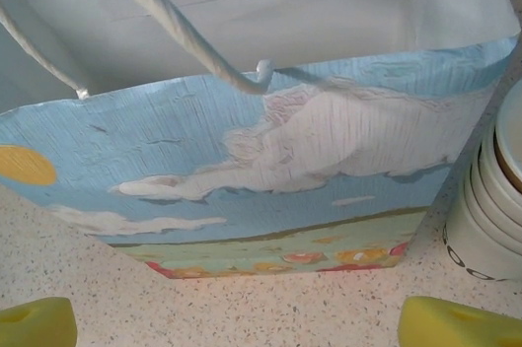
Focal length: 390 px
> To extend this photo's scene beyond the gripper, continuing away from the white cup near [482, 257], should I add canvas on the left or right edge?
left
> Which way, left or right, should the robot turn its wrist to bring the white cup to the middle of the picture?
right
